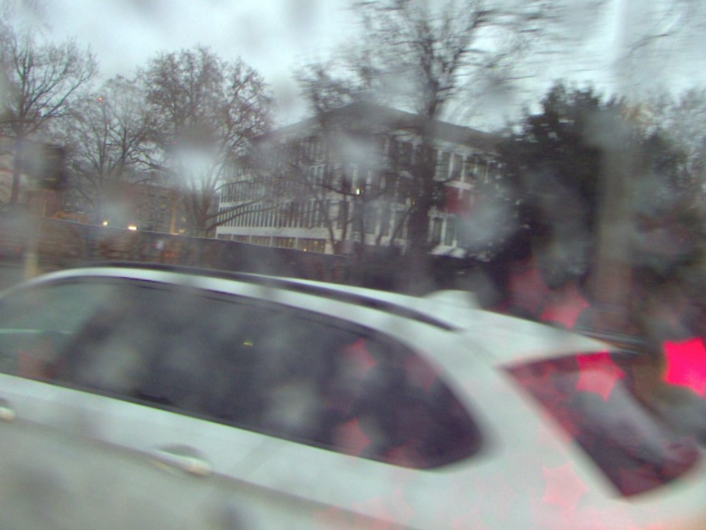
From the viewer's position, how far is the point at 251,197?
216 feet

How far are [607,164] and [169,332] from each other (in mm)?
22529

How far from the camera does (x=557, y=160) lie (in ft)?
83.1

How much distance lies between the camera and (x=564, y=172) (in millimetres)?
23567

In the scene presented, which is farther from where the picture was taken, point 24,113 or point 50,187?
point 24,113

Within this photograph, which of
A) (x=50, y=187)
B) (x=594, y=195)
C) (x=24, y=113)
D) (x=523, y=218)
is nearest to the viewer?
(x=50, y=187)

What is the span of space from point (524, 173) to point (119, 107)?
184 ft

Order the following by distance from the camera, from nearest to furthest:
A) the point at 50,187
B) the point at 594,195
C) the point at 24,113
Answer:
the point at 50,187, the point at 594,195, the point at 24,113

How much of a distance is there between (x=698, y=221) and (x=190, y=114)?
4894 centimetres

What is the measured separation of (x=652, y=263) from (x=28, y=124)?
28349 millimetres

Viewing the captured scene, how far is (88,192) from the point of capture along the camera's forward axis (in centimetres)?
7169

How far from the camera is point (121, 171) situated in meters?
60.2

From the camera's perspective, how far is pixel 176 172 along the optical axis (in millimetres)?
36834

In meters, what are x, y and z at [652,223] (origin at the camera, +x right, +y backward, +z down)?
(10.33, -23.54, -1.36)

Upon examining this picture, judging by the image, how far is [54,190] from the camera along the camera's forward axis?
38.4ft

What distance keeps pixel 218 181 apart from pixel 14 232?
38213 millimetres

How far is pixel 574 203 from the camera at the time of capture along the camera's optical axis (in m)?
25.2

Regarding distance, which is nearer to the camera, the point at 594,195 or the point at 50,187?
the point at 50,187

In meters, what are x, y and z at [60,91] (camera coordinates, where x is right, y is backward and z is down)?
(-22.74, -54.57, -12.97)

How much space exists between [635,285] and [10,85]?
2743cm

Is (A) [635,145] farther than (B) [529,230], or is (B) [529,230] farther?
(B) [529,230]

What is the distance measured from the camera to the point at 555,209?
78.1 ft

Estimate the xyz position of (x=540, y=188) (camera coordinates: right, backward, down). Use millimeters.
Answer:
(6868, -25181, -2694)
